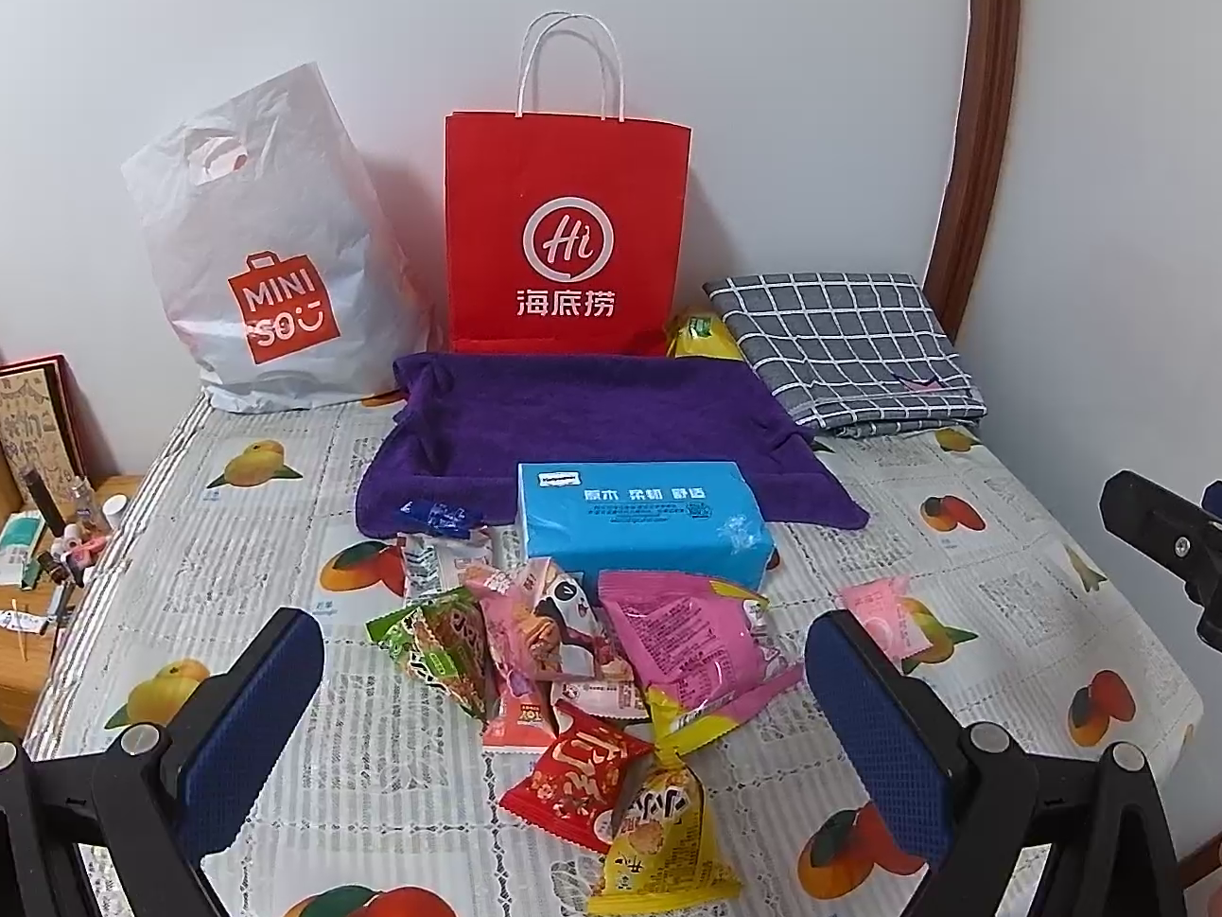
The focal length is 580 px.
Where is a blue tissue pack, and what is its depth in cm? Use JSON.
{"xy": [587, 515], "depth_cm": 34.5}
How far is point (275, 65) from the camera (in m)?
0.45
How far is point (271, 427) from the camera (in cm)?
50.3
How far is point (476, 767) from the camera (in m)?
0.26
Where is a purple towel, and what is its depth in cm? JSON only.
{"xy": [478, 416], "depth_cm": 53.1}
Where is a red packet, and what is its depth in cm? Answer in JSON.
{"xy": [567, 797], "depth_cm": 23.3}
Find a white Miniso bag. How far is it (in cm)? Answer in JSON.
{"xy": [278, 267], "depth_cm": 44.5}
